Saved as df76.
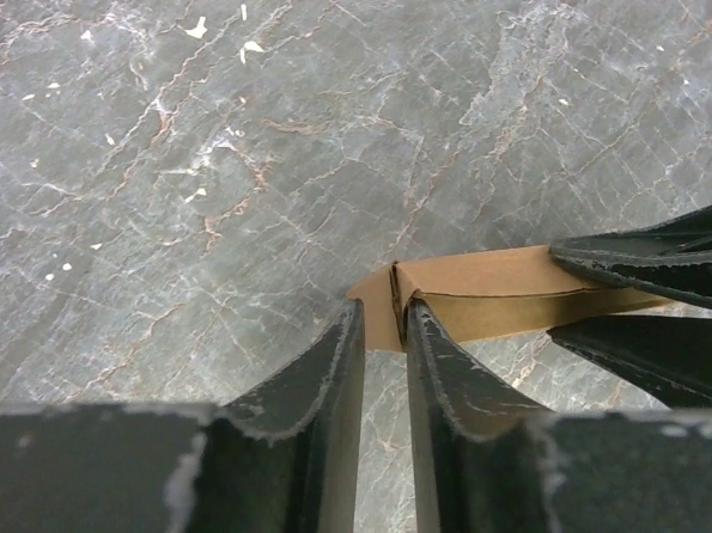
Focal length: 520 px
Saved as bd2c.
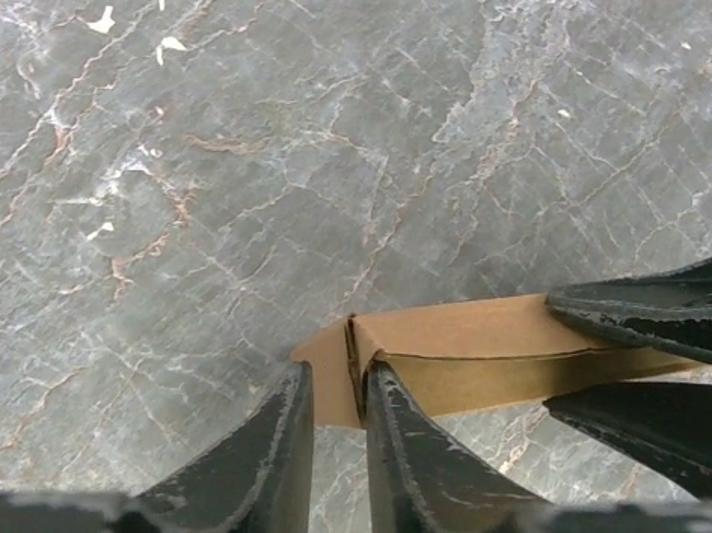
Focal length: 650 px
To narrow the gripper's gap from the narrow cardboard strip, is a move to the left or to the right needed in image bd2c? Right.
